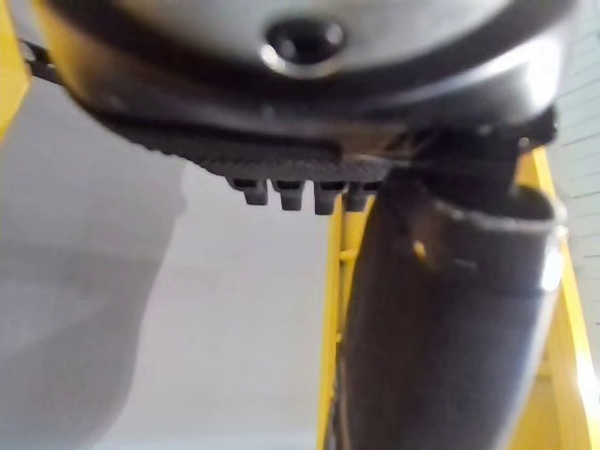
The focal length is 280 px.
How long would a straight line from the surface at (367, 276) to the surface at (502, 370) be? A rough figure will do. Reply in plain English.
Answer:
Just about 1 inch.
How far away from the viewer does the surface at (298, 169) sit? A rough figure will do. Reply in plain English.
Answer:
Estimated at 3 inches.
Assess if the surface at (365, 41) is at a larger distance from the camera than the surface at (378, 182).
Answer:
no
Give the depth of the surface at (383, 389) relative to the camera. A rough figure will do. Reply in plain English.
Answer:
Looks like 2 inches.
